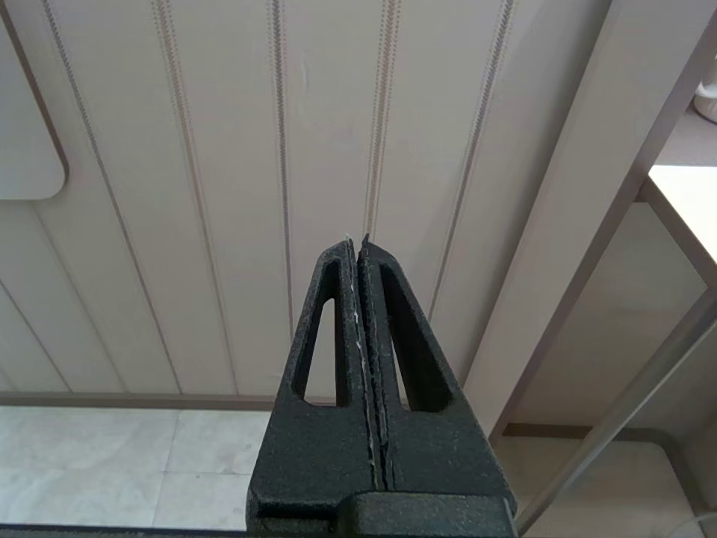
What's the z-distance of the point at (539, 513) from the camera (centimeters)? 67.0 centimeters
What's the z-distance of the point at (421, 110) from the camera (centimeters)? 59.5 centimeters
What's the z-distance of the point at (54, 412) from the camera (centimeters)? 99.4 centimeters
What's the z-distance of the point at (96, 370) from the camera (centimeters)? 93.2 centimeters
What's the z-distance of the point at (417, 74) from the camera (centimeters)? 56.5 centimeters
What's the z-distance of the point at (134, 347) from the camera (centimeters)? 88.3 centimeters
